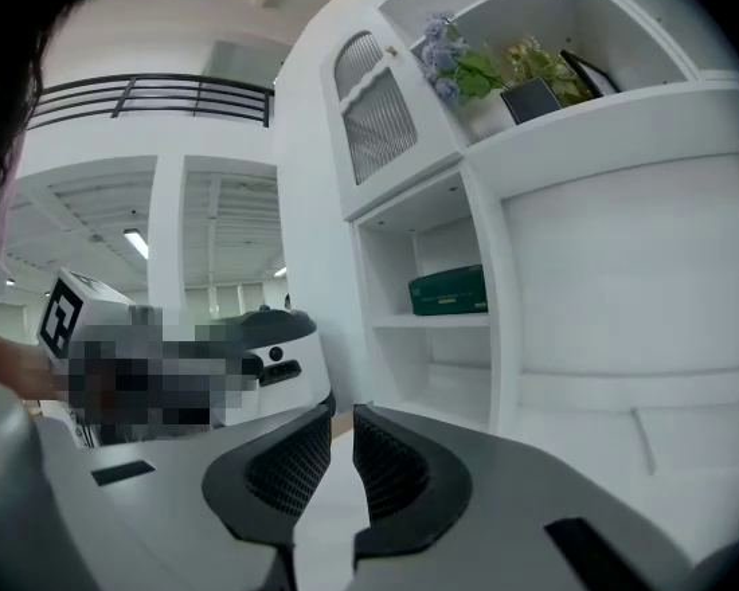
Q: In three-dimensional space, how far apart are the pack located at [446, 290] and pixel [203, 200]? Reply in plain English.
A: Close to 289 cm.
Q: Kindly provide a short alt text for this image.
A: Wide-angle view from a gripper facing white shelves in a bright, high-ceilinged room.
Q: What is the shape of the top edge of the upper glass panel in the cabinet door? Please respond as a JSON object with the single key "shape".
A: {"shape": "arched"}
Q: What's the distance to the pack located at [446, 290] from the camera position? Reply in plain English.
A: 37 cm.
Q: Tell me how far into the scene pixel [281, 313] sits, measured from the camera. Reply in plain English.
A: That's 75 cm.
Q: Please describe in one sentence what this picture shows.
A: A gripper with two dark, textured fingertips points towards a white shelving unit holding a green box and some plants or flowers, with a pixelated area to the left and a black railing above.
